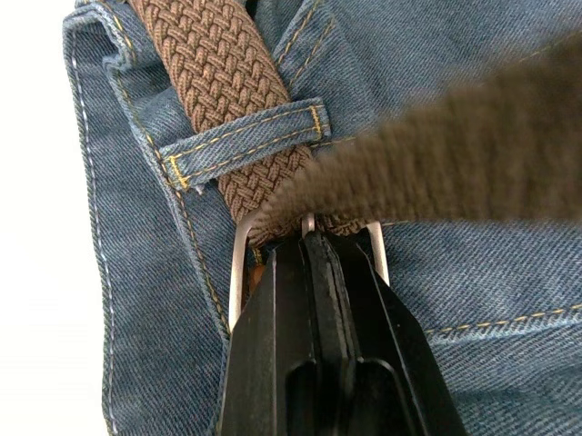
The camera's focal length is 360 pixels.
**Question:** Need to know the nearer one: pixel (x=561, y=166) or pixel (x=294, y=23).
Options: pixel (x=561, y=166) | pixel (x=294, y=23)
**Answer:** pixel (x=561, y=166)

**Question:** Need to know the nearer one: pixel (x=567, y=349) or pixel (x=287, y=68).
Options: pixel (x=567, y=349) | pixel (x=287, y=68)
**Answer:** pixel (x=567, y=349)

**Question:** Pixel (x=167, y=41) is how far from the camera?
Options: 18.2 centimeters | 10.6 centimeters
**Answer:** 10.6 centimeters

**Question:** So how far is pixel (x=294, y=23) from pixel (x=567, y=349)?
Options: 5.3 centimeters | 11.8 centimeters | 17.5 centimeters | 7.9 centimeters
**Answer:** 11.8 centimeters

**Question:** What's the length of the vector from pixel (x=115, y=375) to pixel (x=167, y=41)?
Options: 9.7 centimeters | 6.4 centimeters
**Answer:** 9.7 centimeters

